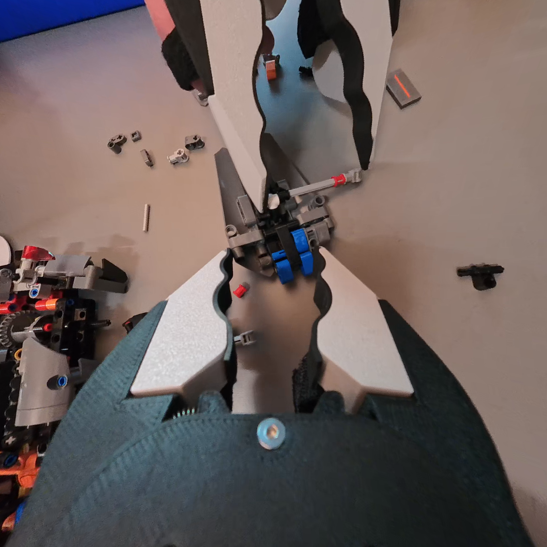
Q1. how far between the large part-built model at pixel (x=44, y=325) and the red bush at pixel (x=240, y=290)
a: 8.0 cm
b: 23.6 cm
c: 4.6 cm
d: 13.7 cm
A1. d

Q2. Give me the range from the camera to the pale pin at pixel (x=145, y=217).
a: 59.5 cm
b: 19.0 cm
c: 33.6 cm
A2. b

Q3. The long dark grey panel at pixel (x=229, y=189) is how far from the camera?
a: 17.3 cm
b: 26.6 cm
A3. a

